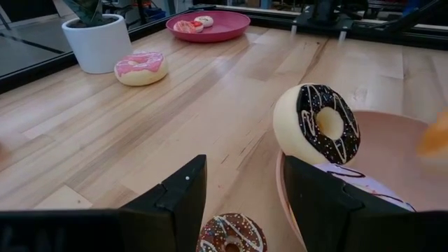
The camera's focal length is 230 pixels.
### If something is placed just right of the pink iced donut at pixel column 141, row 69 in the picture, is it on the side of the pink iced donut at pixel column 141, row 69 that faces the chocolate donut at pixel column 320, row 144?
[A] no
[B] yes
B

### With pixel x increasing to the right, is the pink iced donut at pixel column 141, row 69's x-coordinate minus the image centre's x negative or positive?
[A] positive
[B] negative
B

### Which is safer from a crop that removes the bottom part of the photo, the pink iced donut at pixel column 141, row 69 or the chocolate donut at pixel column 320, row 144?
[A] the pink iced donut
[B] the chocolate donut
A

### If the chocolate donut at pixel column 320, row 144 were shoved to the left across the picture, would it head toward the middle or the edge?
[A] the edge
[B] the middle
B

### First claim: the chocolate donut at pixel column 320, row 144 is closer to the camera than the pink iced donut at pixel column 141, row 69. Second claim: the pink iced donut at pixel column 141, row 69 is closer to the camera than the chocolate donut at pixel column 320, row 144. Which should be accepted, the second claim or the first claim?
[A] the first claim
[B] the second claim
A

